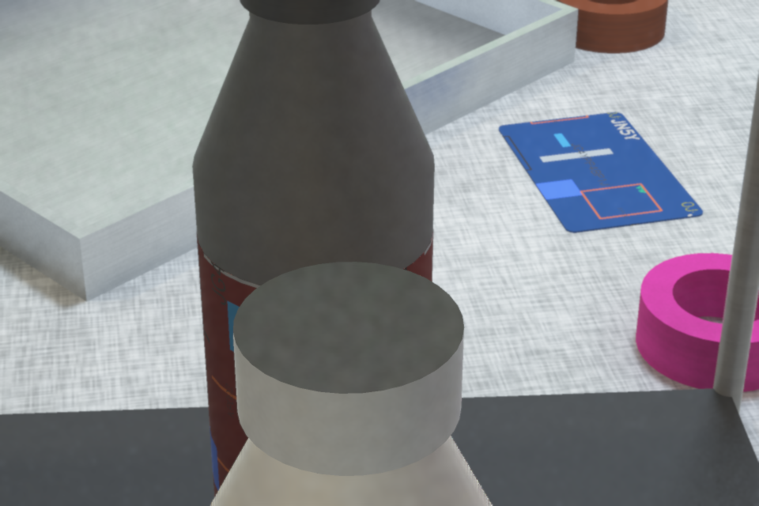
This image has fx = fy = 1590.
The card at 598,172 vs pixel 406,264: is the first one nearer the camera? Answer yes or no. no
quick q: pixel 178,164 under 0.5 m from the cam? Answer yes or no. no
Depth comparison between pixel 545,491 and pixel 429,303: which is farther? pixel 545,491
